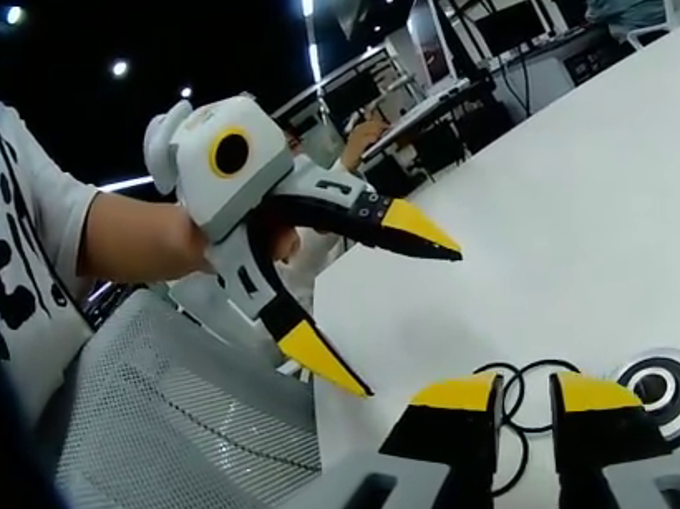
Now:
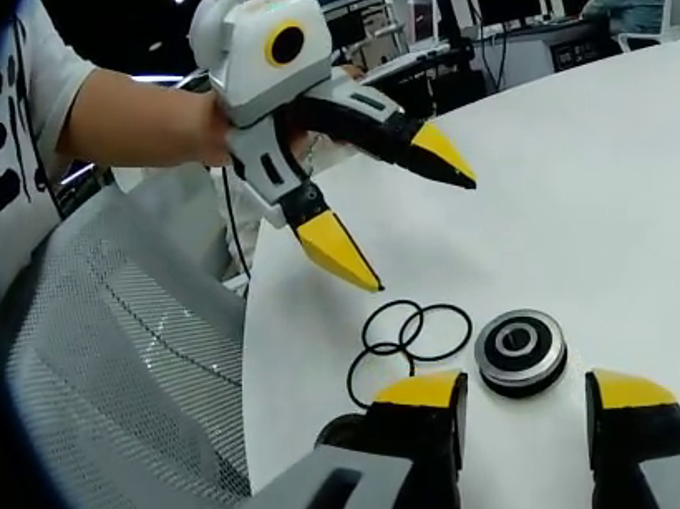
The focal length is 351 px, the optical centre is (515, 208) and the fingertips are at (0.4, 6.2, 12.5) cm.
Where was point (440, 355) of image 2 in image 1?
[541, 427]
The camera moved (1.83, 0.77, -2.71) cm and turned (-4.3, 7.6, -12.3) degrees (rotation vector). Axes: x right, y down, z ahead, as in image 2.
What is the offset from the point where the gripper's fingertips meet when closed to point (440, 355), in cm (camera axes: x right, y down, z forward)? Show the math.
Match in image 1: (541, 427)
Lens distortion: too large to triangulate
Depth by eye ≈ 17.1 cm
Right of the camera ≈ -4.0 cm
Down from the camera ≈ 7.8 cm
From the fingertips = (right, down, depth) - fingertips = (-4.0, 7.8, 17.1) - (0.4, 6.2, 12.5) = (-4.4, 1.6, 4.6) cm
Would closing now pinch that exact spot? no
